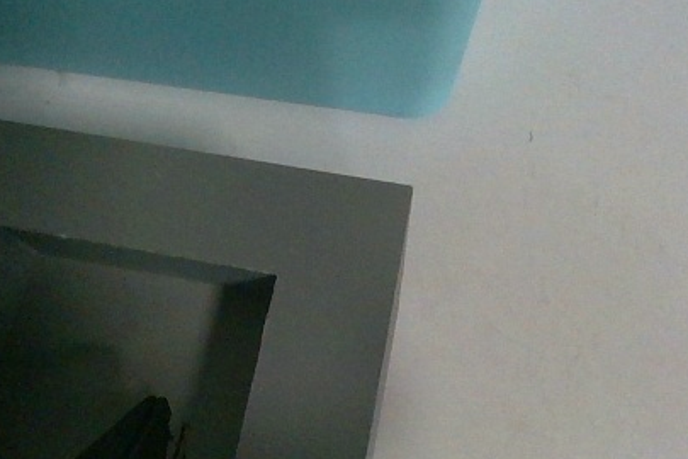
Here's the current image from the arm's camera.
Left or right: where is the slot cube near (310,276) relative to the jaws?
Left.
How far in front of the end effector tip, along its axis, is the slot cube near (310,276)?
2 cm.
